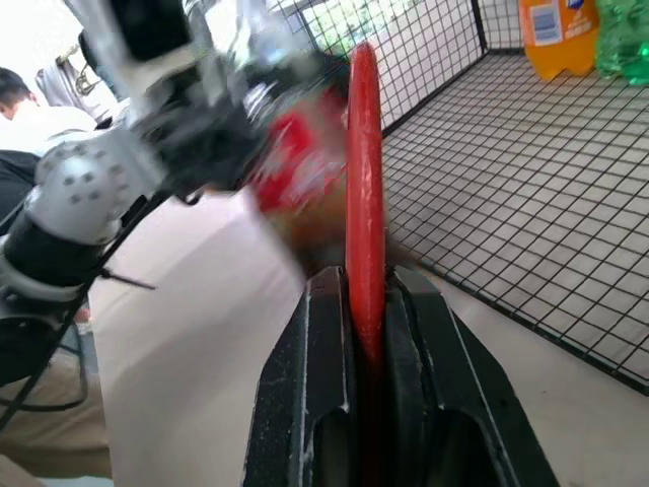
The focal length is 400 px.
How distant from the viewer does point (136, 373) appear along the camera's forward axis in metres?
0.327

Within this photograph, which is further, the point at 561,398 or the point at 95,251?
the point at 95,251

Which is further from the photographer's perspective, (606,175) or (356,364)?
(606,175)

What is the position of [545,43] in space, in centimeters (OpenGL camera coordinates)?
(17.9, 16.0, -31.7)

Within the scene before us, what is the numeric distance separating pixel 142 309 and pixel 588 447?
383 mm

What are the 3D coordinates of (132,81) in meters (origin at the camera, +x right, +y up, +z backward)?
(-0.090, 0.076, -0.188)

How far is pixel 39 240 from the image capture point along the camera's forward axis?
10.06 inches

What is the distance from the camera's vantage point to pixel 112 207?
0.848 feet

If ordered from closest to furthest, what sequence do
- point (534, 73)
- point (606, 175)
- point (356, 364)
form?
1. point (356, 364)
2. point (606, 175)
3. point (534, 73)

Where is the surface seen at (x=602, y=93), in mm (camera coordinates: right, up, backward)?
(214, 113, -302)

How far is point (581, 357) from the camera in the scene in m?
0.180

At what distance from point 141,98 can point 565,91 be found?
0.321m

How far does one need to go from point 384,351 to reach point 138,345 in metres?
0.348

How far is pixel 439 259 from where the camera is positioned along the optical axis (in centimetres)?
26.1

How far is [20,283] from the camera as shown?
264mm

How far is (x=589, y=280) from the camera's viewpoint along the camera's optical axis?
20.4cm

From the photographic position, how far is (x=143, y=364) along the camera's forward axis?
0.333 m

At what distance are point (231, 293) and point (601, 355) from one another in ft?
0.872

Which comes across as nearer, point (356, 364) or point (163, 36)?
point (356, 364)

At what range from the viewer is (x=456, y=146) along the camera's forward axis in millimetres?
344

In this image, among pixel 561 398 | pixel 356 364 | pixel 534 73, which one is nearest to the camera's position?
pixel 356 364

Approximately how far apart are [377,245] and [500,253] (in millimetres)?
197

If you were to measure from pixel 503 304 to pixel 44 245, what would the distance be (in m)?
0.284
